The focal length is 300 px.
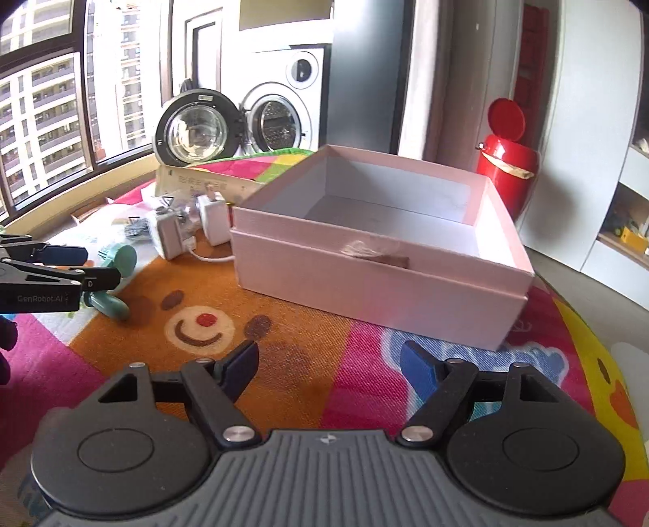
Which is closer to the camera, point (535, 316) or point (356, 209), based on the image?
point (535, 316)

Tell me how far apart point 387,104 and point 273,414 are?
1.188 meters

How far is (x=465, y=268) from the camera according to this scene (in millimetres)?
162

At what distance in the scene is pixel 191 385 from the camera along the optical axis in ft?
0.245

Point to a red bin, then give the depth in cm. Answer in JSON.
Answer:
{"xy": [507, 162], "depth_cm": 90.3}

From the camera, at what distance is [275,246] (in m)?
0.197

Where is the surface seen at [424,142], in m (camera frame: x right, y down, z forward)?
(0.368, -0.507, 1.051)

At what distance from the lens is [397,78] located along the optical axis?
963 millimetres

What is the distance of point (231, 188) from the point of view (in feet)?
1.019

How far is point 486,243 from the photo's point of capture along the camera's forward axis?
271 mm

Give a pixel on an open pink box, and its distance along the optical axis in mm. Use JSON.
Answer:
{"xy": [365, 292], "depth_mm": 194}

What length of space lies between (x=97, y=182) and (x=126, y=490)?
2204 millimetres

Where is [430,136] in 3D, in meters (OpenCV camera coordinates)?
(0.407, -0.550, 1.081)

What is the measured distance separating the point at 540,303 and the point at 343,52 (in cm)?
121.8

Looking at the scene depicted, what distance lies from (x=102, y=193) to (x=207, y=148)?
0.859m

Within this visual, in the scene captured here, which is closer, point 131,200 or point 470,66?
point 131,200

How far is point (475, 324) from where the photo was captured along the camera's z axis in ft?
0.590

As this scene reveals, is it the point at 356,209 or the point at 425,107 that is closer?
the point at 356,209

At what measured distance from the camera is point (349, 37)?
37.44 inches
